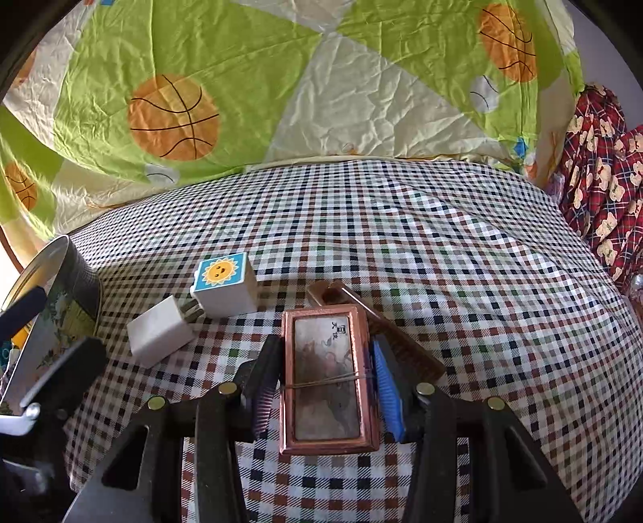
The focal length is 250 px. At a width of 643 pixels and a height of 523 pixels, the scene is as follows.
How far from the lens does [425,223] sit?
0.757 ft

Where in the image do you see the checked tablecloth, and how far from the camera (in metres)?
(402, 225), 0.233 metres

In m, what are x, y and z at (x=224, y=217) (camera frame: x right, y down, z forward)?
(-0.119, -0.071, 0.271)

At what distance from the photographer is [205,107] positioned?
257 mm

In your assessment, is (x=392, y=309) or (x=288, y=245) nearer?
(x=392, y=309)

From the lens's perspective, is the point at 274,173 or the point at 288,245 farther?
the point at 274,173

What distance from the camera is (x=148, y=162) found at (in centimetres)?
30.3

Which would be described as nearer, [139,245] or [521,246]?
[521,246]

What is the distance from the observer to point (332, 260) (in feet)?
0.659

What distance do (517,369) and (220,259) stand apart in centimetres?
22.2

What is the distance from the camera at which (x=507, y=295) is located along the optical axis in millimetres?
161

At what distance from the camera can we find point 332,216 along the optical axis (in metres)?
0.251

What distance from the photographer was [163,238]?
0.840ft

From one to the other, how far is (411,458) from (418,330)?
82 mm

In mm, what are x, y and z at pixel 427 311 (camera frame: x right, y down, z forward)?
(71, 23, 159)

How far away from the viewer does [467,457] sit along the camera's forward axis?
0.089 meters

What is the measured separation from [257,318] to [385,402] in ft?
0.363

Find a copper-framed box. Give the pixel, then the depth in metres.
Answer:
(328, 378), 0.102 metres

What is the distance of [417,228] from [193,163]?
34.2 centimetres
